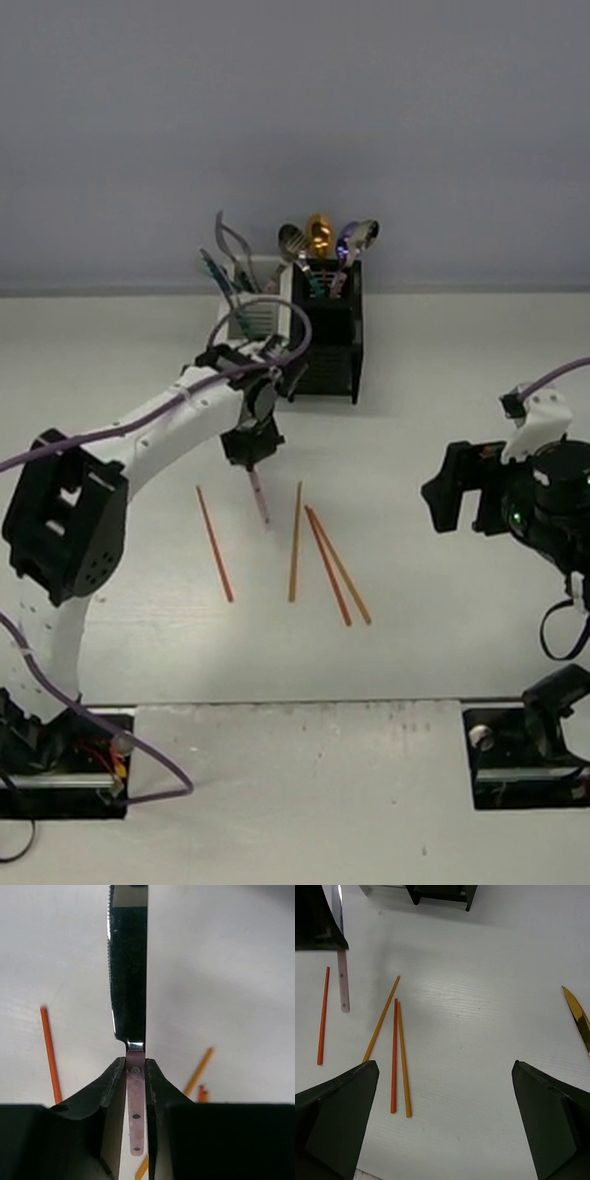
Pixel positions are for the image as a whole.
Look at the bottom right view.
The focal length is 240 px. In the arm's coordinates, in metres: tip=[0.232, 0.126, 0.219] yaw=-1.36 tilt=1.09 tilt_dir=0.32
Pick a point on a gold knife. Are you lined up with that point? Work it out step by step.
Gold knife: pixel (586, 1033)
Going straight down, the gripper lands at: (478, 1078)
Error right in the image ~ 0.154 m
Error up in the image ~ 0.060 m
Image right, in the arm's axes = (cos(yaw), sin(yaw)) = (cos(-1.36), sin(-1.36)) = (0.209, -0.978)
Image up, in the arm's axes = (-sin(yaw), cos(yaw)) = (0.978, 0.209)
Move = error right * image right + error up * image up = 0.154 * (0.209, -0.978) + 0.060 * (0.978, 0.209) = (0.091, -0.138) m
New position = tip + move = (0.232, 0.126) + (0.091, -0.138) = (0.323, -0.012) m
Length of the move = sqrt(0.091**2 + (-0.138)**2) = 0.165 m
Lined up (within 0.02 m)? 0.165 >= 0.02, so no
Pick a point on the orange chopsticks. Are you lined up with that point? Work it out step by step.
Orange chopsticks: pixel (394, 1058)
Going straight down, the gripper lands at: (478, 1078)
Error right in the image ~ -0.134 m
Error up in the image ~ 0.034 m
Image right, in the arm's axes = (cos(yaw), sin(yaw)) = (cos(-1.36), sin(-1.36)) = (0.209, -0.978)
Image up, in the arm's axes = (-sin(yaw), cos(yaw)) = (0.978, 0.209)
Move = error right * image right + error up * image up = -0.134 * (0.209, -0.978) + 0.034 * (0.978, 0.209) = (0.005, 0.138) m
New position = tip + move = (0.232, 0.126) + (0.005, 0.138) = (0.237, 0.264) m
Length of the move = sqrt(0.005**2 + 0.138**2) = 0.138 m
Lined up (within 0.02 m)? 0.138 >= 0.02, so no
